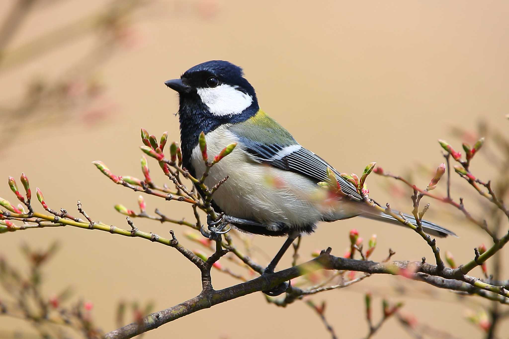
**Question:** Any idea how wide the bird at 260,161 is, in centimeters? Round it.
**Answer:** 5 centimeters

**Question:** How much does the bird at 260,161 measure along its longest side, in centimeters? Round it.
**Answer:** 14 centimeters

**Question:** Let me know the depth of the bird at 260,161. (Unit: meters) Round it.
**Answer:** 0.30 meters

